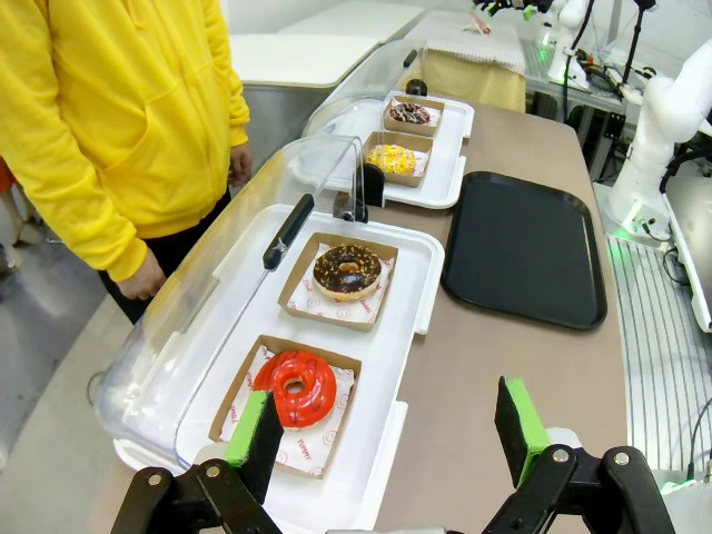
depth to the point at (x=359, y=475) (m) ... 0.4
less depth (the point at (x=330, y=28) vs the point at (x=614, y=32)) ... point at (x=330, y=28)
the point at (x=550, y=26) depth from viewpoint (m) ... 2.0
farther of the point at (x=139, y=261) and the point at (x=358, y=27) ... point at (x=358, y=27)
